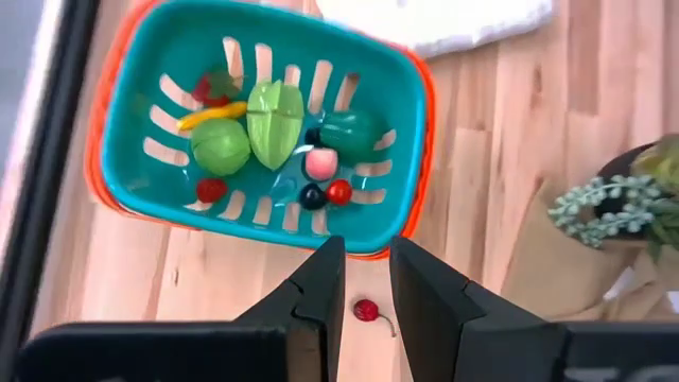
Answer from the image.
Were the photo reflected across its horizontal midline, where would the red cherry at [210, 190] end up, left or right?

Left

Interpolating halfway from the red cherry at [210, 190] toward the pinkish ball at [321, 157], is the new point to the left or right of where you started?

Right

